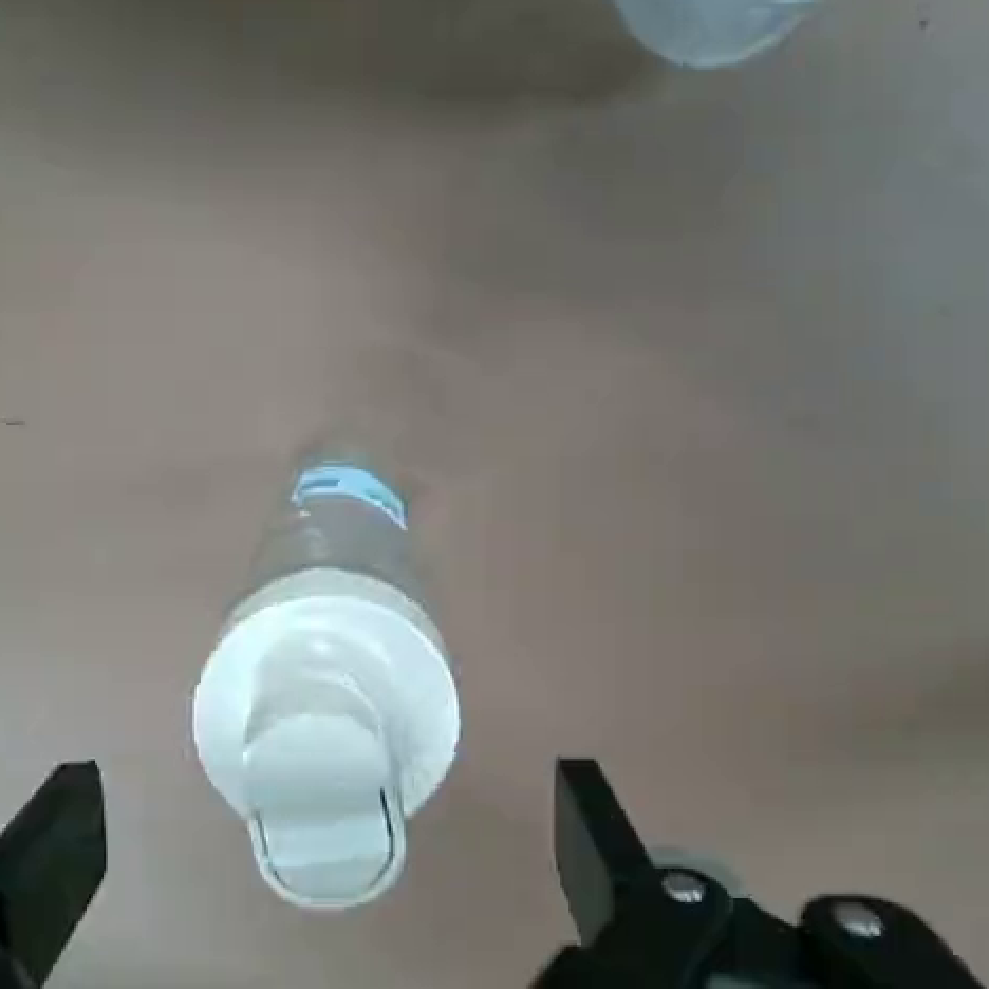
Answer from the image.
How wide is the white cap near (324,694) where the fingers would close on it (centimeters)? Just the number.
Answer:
5.8
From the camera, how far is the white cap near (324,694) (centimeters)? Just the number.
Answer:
15.0
